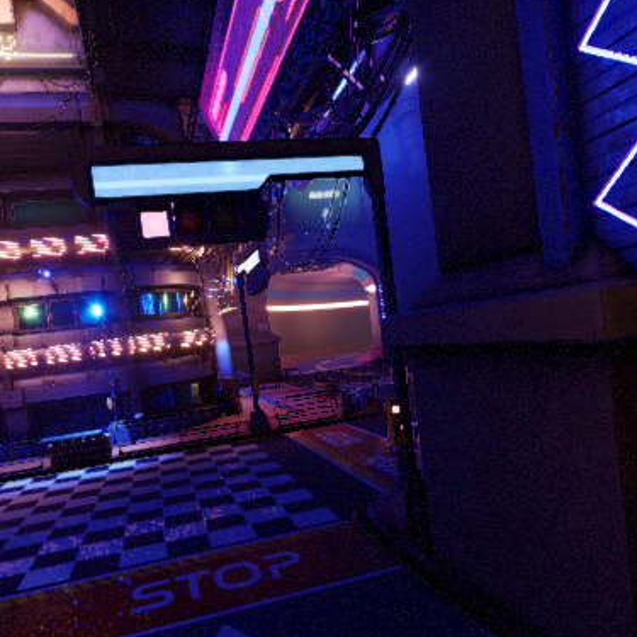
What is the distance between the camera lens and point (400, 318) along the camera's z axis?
8.13 metres

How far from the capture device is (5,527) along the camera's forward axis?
44.7ft

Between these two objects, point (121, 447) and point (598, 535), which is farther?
point (121, 447)

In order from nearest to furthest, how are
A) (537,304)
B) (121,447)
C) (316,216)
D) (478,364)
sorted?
(537,304)
(478,364)
(121,447)
(316,216)

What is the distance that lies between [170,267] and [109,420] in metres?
7.94

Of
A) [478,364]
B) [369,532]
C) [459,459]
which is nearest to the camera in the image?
[478,364]

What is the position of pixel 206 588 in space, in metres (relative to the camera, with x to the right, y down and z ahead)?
(-1.90, 4.58, 8.79)

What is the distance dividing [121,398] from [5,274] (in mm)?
7430

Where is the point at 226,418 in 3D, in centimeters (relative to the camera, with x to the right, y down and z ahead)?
(-479, 530, 2774)

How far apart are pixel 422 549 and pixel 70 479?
14.2m

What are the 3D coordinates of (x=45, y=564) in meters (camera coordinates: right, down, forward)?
(-5.66, 5.12, 10.68)

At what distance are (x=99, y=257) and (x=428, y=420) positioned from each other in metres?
20.8

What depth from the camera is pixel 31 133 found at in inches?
809

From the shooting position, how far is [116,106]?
84.1 feet

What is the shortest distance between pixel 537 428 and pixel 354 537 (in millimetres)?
5663

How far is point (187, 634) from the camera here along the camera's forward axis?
291 inches

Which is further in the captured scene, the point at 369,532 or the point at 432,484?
the point at 369,532

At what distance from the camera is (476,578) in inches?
288

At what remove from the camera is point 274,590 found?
8471 millimetres

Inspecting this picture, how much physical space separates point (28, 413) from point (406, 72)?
21297mm

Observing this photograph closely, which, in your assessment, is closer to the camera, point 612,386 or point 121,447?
point 612,386

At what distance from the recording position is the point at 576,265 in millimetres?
5369

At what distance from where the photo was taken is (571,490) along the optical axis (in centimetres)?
547
